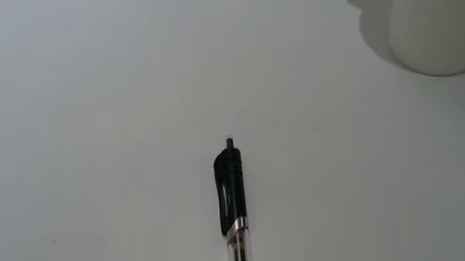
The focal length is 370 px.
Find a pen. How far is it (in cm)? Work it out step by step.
Location: (228, 163)
Edges: (220, 221), (247, 219)
Apparent size = √((247 − 220)² + (221 − 219)²) = 27 px
True size ≈ 1.4 cm
Depth = focal length × true size ÷ apparent size = 370 × 1.4 ÷ 27 = 19.2 cm
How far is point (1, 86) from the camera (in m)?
0.246
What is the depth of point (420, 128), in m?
0.221
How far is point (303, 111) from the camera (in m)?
0.229
